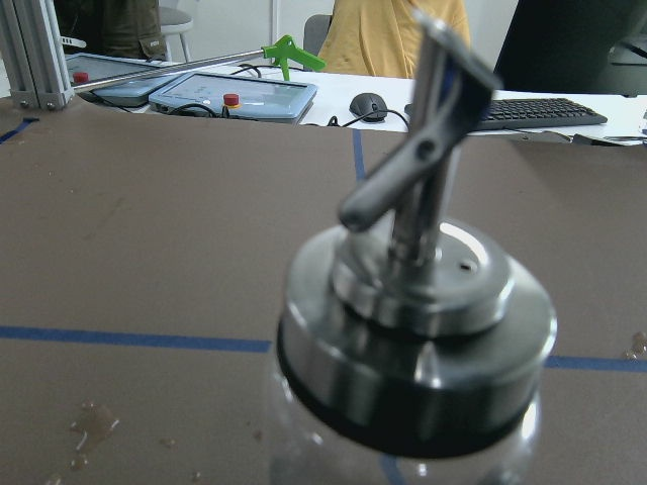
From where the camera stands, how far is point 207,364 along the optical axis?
278 mm

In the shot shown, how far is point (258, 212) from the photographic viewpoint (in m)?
0.430

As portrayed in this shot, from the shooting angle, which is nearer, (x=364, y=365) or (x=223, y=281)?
(x=364, y=365)

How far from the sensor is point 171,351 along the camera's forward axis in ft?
0.936

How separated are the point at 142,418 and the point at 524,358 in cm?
22.3

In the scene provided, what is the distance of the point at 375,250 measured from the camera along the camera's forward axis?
0.089m

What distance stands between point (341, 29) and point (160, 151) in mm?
1107

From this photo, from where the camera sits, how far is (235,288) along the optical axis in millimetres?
339

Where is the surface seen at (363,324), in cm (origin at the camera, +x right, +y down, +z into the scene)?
(0.7, 1.5, 8.3)

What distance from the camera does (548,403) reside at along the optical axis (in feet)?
0.894

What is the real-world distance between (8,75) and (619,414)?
27.31 inches

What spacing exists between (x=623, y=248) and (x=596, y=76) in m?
0.430

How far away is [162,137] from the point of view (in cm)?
55.5

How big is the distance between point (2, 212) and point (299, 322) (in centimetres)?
41.6

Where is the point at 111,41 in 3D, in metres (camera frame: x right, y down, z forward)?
(-0.671, -0.628, 1.470)

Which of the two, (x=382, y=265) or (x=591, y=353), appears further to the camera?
(x=591, y=353)

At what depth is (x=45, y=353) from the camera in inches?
10.89

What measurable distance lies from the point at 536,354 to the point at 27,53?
65.1 centimetres

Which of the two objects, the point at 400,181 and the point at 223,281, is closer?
the point at 400,181

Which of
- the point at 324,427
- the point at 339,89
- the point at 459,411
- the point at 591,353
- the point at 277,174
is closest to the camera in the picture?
the point at 459,411

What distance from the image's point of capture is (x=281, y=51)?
103.9 cm

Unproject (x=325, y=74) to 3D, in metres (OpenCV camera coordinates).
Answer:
(0.001, -0.442, 1.238)

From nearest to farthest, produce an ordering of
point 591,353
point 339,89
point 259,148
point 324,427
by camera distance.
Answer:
point 324,427 < point 591,353 < point 259,148 < point 339,89
